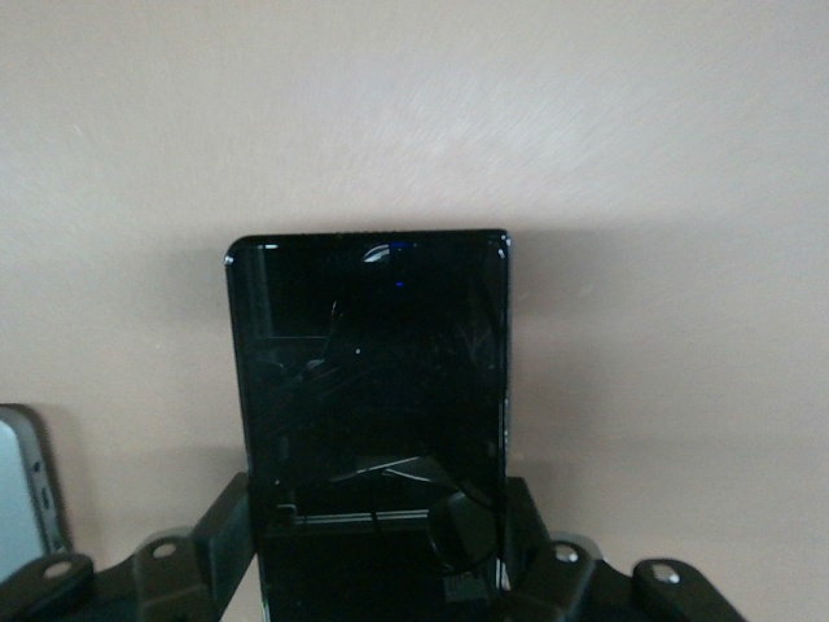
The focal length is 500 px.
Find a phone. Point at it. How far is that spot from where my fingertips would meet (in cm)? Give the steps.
Where the fingertips would meet: pixel (384, 495), depth ≈ 16.4 cm
Phone: pixel (372, 336), depth ≈ 13.1 cm
Forward = object depth - fingertip depth = 13.1 - 16.4 = -3.3 cm
Right of the fingertips ≈ -0.1 cm
Down from the fingertips ≈ -5.4 cm
Straight-line distance = √(forward² + right² + down²) = √((-3.3)² + (-0.1)² + (-5.4)²) = 6.3 cm
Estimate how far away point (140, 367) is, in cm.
16.3
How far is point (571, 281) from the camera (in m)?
0.148
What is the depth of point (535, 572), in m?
0.103
